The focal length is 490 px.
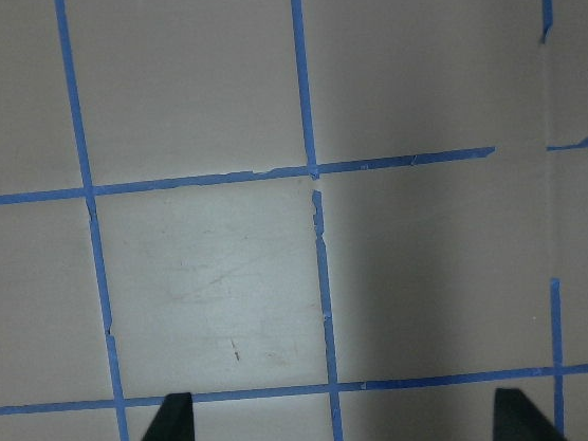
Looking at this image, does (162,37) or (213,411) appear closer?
(162,37)

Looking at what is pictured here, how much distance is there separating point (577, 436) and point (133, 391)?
49.4cm

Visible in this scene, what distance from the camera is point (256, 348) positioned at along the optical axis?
1.762ft

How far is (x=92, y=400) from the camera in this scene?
1.825 ft

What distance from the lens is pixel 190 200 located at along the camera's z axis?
52.1 centimetres

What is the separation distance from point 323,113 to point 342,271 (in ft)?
0.545

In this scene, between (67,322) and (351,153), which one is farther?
(67,322)

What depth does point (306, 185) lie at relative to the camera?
51.2cm

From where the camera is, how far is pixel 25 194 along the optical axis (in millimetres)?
531

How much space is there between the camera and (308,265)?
0.522 m

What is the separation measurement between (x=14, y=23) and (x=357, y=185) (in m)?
0.392

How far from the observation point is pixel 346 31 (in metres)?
0.490

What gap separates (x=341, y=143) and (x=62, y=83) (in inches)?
11.65

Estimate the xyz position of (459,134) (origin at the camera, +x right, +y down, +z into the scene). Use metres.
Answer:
(0.169, -0.087, 0.496)

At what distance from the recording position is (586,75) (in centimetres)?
48.1

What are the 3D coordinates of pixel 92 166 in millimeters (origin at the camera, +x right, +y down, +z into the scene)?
(-213, -57, 523)

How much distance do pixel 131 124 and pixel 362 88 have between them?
0.242 m

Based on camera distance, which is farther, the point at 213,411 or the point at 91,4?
the point at 213,411

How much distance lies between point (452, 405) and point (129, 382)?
358 millimetres

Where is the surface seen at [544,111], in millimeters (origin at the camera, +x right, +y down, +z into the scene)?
(252, -110, 488)

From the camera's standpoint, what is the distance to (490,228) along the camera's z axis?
1.659 ft
